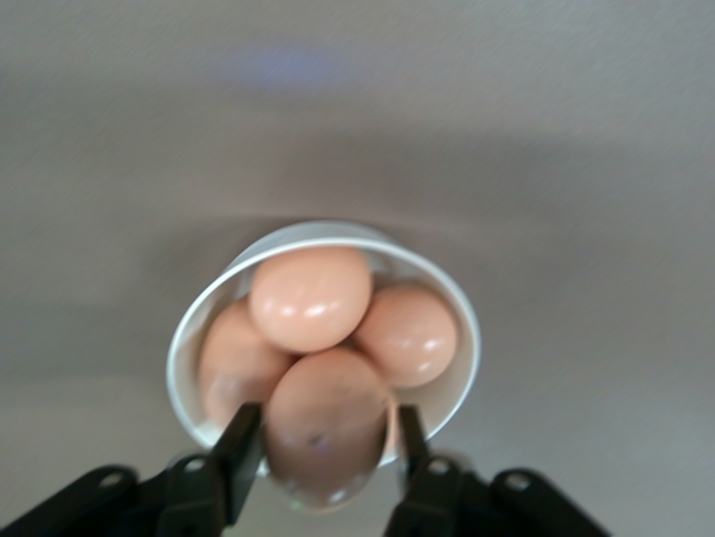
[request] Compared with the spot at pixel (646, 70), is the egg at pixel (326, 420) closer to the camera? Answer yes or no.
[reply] yes
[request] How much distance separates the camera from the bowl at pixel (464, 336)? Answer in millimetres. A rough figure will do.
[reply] 171
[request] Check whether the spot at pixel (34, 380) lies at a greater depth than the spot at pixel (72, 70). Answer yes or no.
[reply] yes
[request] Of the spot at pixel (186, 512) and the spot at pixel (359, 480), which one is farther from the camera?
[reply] spot at pixel (359, 480)
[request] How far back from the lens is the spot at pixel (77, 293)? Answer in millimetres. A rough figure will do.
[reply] 180
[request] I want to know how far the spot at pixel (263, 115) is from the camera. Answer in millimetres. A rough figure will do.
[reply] 158
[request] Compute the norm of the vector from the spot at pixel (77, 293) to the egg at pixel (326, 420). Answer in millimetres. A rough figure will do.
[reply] 125
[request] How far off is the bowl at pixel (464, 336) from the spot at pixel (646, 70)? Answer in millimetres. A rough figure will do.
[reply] 129
